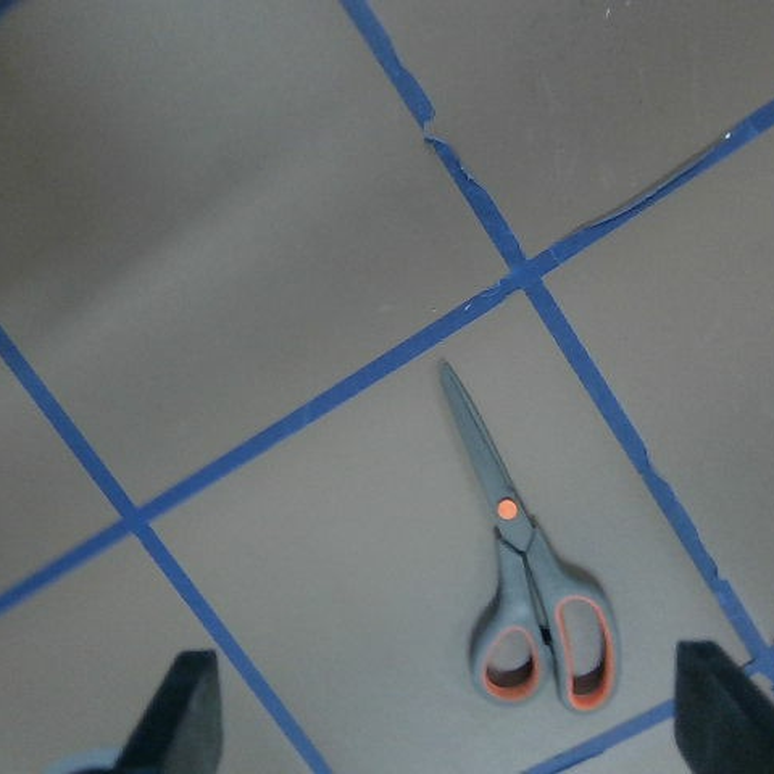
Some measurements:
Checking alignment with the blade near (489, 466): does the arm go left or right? Right
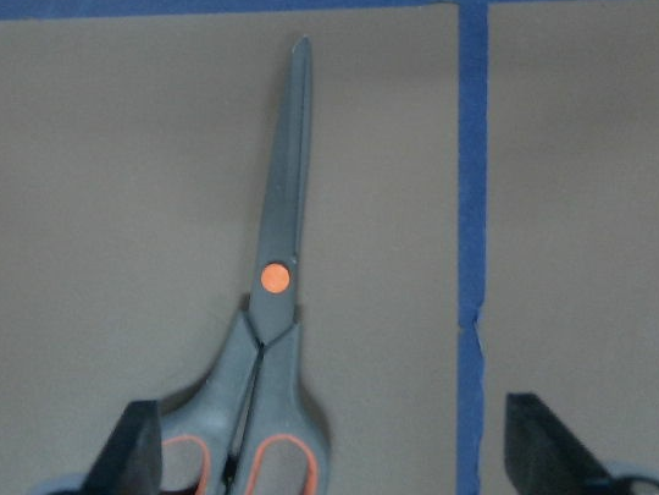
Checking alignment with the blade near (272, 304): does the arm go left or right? Left
